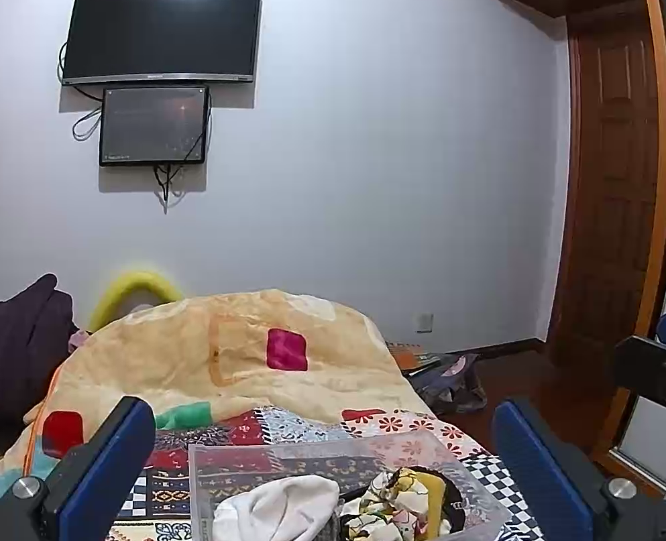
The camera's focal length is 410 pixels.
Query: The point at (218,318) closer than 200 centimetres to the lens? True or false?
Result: True.
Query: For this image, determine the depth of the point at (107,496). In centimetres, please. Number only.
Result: 7.6
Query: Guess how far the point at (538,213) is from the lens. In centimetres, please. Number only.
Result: 210.5
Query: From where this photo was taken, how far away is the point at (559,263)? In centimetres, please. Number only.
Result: 216.1
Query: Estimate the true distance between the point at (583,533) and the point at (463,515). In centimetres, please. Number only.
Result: 29.2
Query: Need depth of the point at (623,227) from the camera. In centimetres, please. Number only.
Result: 170.4
